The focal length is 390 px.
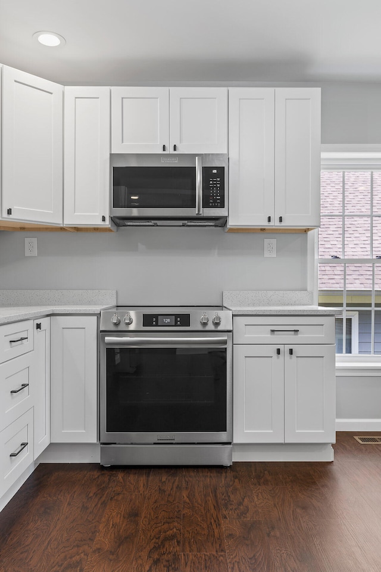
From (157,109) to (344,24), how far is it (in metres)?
1.19

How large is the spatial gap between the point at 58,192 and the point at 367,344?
2.54 m

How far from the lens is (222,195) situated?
2498 mm

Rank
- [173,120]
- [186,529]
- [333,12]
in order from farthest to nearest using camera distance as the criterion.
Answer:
[173,120], [333,12], [186,529]

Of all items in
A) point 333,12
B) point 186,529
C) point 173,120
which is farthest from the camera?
point 173,120

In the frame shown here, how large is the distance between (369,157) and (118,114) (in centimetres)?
190

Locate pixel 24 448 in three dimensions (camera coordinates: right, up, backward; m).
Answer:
(-0.85, -0.83, -2.00)

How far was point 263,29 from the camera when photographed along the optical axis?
2.27 meters

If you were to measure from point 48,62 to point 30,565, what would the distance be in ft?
9.36

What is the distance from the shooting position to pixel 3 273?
288 centimetres

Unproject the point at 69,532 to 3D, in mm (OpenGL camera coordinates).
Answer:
(-522, -1069, -1699)

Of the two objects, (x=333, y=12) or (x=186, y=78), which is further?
(x=186, y=78)

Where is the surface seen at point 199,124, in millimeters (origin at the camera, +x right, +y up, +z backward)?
(60, 1054, -2557)

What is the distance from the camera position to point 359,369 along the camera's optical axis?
2.92 m

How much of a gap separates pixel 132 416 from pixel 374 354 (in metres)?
1.95

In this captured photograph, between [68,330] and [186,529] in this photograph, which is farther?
[68,330]

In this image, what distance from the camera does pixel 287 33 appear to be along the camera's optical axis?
90.7 inches

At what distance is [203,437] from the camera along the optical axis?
2.33 m

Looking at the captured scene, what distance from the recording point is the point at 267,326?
2.38 metres

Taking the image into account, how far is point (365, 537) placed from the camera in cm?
167

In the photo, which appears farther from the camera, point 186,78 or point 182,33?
point 186,78

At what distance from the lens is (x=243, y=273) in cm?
292

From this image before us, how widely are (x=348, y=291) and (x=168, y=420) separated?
1728mm
